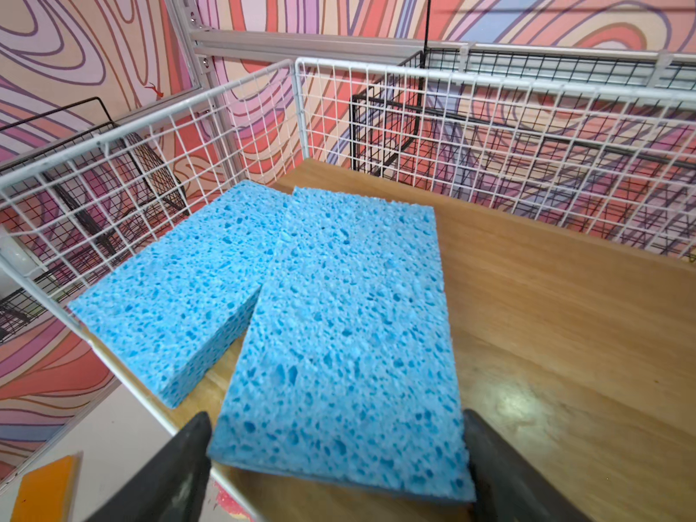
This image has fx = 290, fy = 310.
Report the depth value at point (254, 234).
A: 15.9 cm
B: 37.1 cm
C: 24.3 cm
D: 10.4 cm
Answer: A: 15.9 cm
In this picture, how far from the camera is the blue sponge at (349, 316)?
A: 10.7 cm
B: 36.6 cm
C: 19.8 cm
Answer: A: 10.7 cm
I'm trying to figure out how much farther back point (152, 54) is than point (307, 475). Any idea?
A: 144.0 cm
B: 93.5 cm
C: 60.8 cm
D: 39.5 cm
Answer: D: 39.5 cm
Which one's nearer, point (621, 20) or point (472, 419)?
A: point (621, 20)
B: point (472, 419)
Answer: B: point (472, 419)
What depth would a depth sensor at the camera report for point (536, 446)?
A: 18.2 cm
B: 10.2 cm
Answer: B: 10.2 cm
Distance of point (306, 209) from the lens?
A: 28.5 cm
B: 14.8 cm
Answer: B: 14.8 cm
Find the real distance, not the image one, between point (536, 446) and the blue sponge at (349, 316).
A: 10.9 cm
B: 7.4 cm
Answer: B: 7.4 cm
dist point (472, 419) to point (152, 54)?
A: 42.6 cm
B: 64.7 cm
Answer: B: 64.7 cm
